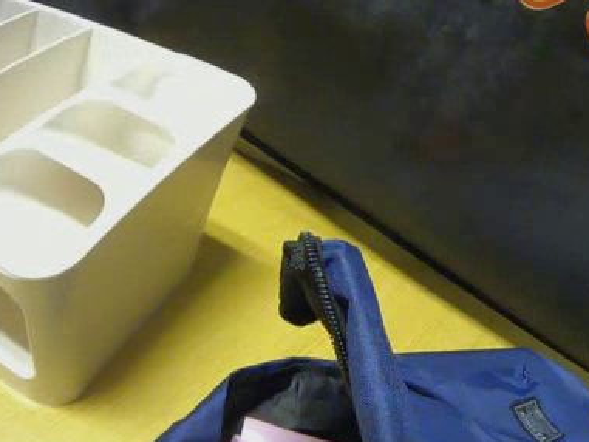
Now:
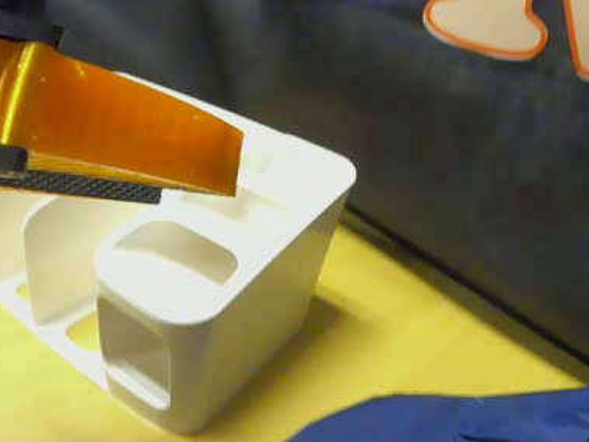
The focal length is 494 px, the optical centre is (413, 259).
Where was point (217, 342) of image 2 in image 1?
[81, 297]
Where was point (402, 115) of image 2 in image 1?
[314, 39]
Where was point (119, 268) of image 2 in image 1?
out of view
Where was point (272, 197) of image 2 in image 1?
[157, 123]
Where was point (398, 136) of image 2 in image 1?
[308, 60]
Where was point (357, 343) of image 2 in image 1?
[251, 291]
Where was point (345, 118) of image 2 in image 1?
[250, 39]
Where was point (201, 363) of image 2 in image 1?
[65, 323]
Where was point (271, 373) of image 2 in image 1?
[154, 329]
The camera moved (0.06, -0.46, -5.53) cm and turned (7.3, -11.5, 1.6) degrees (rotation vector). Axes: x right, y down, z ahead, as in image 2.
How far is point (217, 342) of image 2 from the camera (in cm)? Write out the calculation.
In image 1: (81, 297)
Lens distortion: too large to triangulate
Depth ≈ 28.5 cm
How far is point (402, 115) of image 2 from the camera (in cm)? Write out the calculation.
In image 1: (314, 39)
Lens distortion: too large to triangulate
Depth ≈ 54.8 cm
